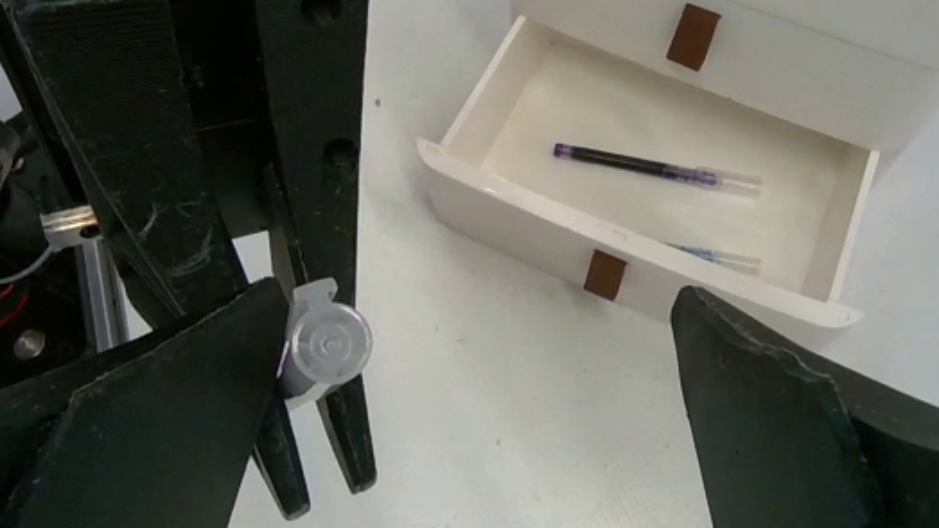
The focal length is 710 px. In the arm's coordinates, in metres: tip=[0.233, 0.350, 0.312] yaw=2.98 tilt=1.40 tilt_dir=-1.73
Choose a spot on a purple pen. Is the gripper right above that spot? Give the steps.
Purple pen: pixel (649, 164)
Where the gripper would land: (514, 501)
Error right in the image ≈ 0.093 m
Error up in the image ≈ 0.216 m
Image right, in the arm's axes = (cos(yaw), sin(yaw)) = (cos(2.98), sin(2.98)) = (-0.987, 0.161)
Image up, in the arm's axes = (-sin(yaw), cos(yaw)) = (-0.161, -0.987)
Move = error right × image right + error up × image up = 0.093 × (-0.987, 0.161) + 0.216 × (-0.161, -0.987) = (-0.127, -0.198) m
Goal = tip + move = (0.233, 0.350) + (-0.127, -0.198) = (0.106, 0.152) m
Length of the move = √((-0.127)² + (-0.198)²) = 0.235 m
Lined up (within 0.02 m)? 0.235 ≥ 0.02, so no
